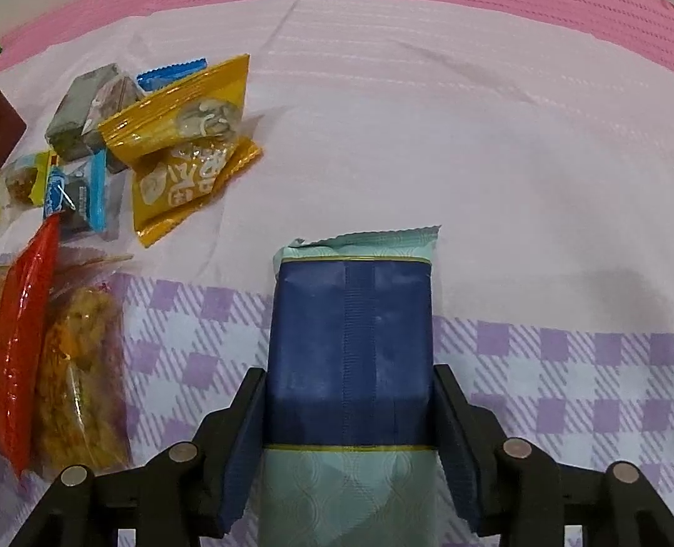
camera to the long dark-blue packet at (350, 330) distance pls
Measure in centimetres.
Approximately 11.1 cm.
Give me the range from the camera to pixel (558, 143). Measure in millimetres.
Approximately 155 mm.
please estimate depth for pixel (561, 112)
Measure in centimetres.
The camera is 16.5 cm from pixel (561, 112).
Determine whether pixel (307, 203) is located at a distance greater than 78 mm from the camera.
Yep.
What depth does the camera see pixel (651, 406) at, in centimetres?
10.2 cm from the camera.
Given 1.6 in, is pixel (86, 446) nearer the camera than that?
Nope.
